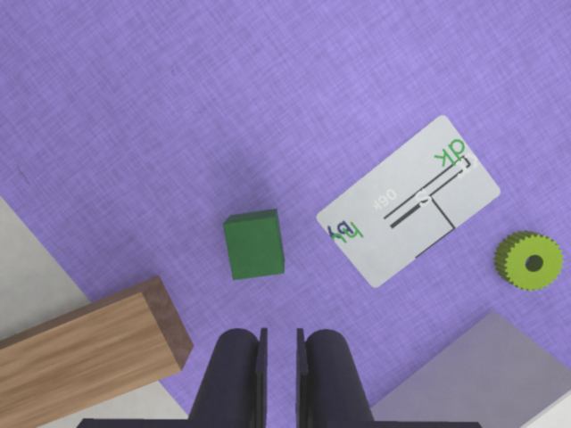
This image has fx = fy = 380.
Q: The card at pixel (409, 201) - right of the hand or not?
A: yes
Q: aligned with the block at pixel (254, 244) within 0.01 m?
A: no
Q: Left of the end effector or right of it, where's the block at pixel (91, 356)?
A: left
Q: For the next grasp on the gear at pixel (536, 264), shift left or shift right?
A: right
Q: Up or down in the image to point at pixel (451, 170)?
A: up
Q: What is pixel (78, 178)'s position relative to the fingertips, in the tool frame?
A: left 0.110 m; up 0.045 m; forward 0.112 m
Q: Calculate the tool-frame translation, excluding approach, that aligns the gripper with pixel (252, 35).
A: left 0.016 m; up 0.118 m
